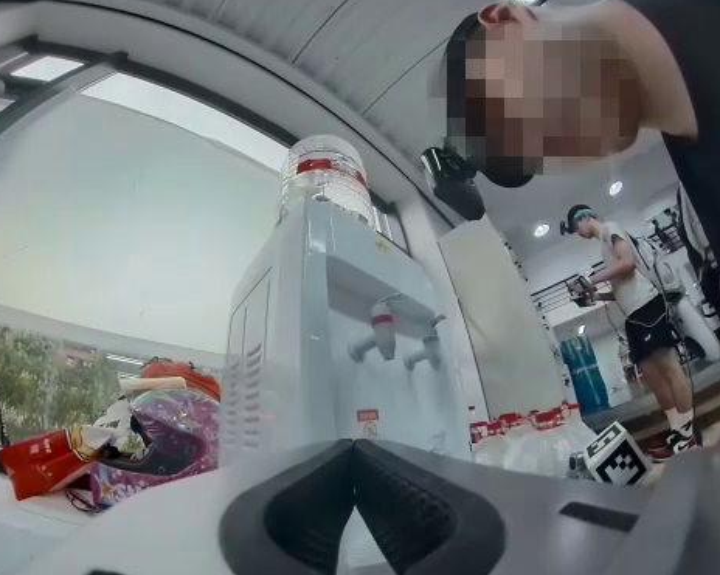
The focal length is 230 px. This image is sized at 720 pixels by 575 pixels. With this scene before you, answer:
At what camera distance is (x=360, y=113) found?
74.22 inches

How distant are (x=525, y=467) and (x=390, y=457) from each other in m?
0.727

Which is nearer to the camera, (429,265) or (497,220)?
(429,265)

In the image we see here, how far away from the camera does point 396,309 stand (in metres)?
0.345

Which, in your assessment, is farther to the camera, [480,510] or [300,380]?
[300,380]

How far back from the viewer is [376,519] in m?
0.066

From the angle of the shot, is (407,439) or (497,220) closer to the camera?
(407,439)

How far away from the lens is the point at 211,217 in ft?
2.965

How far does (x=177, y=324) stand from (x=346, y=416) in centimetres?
71.5

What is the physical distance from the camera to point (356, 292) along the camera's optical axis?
0.985ft

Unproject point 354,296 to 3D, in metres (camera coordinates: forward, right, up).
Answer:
(0.302, -0.007, -0.012)

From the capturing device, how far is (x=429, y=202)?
2.477 m

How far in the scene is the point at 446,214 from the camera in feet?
8.825

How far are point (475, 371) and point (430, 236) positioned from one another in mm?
1105

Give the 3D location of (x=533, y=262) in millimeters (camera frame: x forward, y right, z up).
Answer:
(6883, 5744, 1000)

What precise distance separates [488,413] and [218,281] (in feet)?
4.896

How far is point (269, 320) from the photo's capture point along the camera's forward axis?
0.237 m

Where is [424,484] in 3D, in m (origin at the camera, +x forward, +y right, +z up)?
(0.056, 0.021, -0.060)

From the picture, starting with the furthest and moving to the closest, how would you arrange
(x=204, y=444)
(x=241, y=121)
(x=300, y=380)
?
(x=241, y=121) → (x=204, y=444) → (x=300, y=380)

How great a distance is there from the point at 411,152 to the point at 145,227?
2.321 metres

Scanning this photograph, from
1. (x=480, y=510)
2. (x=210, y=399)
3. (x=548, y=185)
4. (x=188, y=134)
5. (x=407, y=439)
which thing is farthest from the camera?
(x=548, y=185)

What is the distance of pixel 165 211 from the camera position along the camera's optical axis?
756mm

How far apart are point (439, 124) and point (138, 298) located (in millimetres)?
2585
